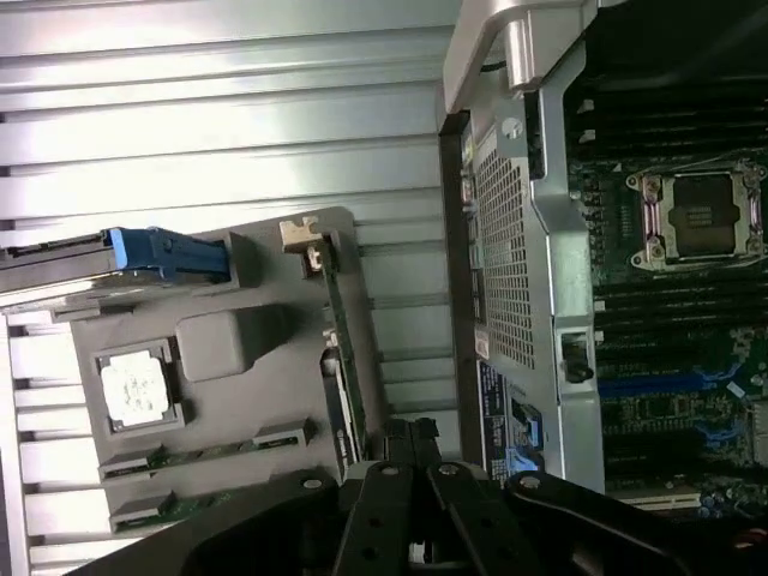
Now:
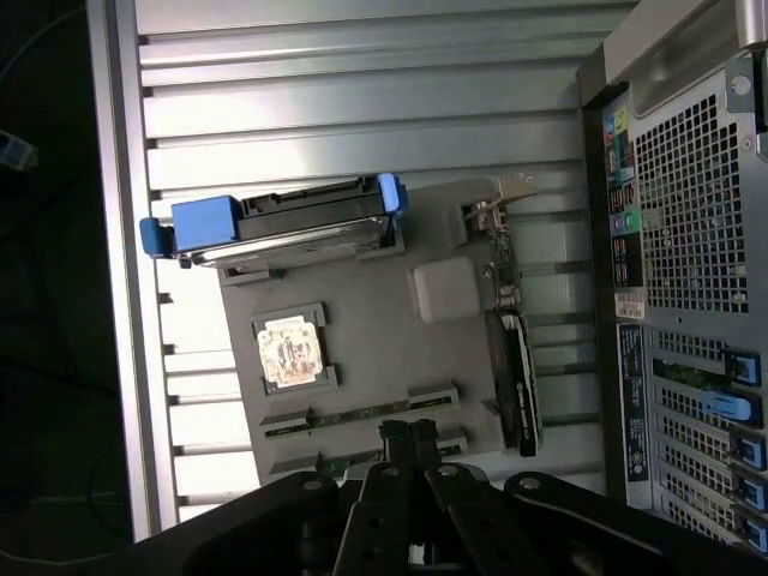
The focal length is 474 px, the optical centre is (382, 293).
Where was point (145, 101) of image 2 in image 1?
out of view
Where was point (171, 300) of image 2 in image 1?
[26, 333]
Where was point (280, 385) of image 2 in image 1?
[125, 423]
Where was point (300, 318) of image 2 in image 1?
[145, 354]
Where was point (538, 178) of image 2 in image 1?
[399, 206]
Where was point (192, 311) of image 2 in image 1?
[44, 344]
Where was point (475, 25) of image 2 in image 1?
[334, 48]
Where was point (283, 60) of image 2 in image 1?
[136, 86]
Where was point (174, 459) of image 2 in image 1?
[25, 497]
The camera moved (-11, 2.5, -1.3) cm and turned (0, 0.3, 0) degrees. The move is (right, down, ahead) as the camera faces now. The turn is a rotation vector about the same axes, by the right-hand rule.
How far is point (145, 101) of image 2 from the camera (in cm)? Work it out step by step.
In image 1: out of view, so can't triangulate
Estimated depth ~ 36.2 cm
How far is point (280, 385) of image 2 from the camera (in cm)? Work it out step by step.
In image 1: (125, 423)
Lens distortion: small
With the camera's turn undone = (125, 423) rotated by (0, -0.3, 0) degrees = (122, 423)
Shift in x = 122 - 280 = -158 px
Pixels from centre = 122 - 382 = -260 px
Depth = (focal length * move right - pixels from centre * move ahead) / shift = (474 * (-11) - (-260) * (-1.3)) / (-158) = (-5214 - 338) / (-158) = -5552 / (-158) = 35.1 cm
